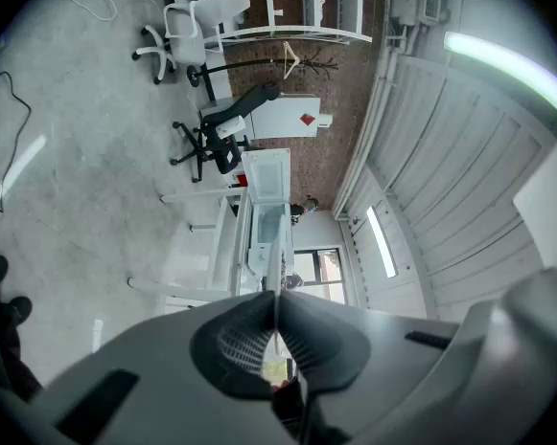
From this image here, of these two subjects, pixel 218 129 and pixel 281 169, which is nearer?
pixel 281 169

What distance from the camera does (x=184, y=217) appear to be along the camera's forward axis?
3.956 ft

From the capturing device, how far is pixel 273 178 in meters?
0.73

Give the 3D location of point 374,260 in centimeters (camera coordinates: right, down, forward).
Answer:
(183.5, 73.5, 244.3)

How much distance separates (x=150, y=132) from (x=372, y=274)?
3.68m

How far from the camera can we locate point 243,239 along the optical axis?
69.2cm

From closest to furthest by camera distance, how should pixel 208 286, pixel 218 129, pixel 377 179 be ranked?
1. pixel 208 286
2. pixel 218 129
3. pixel 377 179

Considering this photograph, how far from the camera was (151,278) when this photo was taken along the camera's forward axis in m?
0.77

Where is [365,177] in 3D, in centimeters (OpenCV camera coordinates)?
(176.3, -90.6, 260.6)

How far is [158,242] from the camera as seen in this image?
0.88 metres

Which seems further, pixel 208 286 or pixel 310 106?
pixel 310 106

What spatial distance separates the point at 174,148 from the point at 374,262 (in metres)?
3.42

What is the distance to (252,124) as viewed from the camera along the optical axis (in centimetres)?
148.7

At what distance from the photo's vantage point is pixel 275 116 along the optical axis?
4.650ft

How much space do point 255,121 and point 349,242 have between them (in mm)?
3137

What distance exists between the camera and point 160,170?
2.950 feet

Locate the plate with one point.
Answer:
(275, 261)

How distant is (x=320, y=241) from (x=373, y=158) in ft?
7.05
